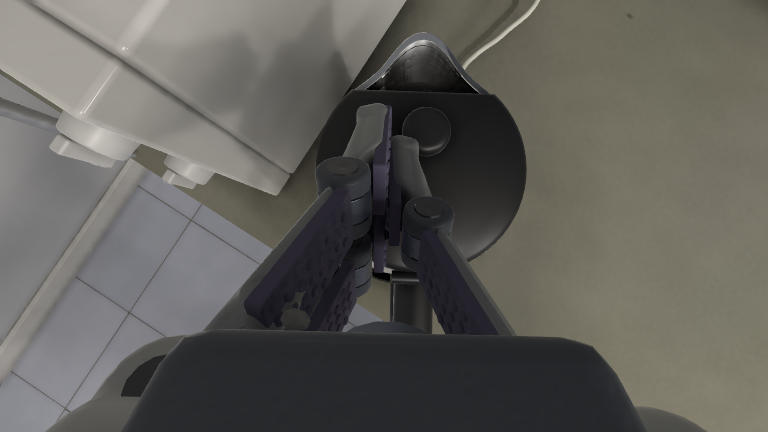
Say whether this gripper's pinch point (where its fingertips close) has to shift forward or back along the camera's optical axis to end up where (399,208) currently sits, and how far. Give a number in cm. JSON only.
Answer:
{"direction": "back", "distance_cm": 3.0}

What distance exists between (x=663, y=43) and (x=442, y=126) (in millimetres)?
440

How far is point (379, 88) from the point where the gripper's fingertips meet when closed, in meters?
0.10

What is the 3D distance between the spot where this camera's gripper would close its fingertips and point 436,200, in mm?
36

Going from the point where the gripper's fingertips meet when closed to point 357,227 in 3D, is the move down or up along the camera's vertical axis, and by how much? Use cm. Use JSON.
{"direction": "down", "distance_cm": 2.0}

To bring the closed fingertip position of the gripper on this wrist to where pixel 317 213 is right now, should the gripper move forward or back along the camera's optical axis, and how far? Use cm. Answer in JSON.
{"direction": "back", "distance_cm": 5.7}

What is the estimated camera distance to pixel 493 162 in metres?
0.18

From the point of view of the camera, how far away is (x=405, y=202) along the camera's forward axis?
108mm

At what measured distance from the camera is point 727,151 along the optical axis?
405 millimetres

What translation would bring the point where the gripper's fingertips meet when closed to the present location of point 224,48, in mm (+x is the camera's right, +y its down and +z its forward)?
(-89, -76, 53)

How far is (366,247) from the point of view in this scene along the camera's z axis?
10.3cm

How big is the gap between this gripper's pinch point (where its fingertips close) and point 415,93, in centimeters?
7.8

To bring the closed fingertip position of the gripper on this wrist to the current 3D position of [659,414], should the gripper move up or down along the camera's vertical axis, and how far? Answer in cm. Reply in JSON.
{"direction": "down", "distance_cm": 4.1}

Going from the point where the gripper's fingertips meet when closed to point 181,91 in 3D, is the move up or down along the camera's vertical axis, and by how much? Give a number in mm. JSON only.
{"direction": "up", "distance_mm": 49}

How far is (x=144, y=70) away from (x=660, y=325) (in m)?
0.53

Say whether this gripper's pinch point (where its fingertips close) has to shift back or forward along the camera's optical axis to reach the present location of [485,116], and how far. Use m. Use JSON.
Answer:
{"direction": "forward", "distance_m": 0.051}

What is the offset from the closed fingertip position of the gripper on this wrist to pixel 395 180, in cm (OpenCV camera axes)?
(0.2, 0.5, -2.1)

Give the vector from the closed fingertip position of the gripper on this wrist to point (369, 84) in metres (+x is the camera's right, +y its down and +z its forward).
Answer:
(-0.010, -0.060, 0.062)

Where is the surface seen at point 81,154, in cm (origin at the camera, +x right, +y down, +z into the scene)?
(-18.3, -3.7, 20.3)

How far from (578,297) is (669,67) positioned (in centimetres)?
30.5
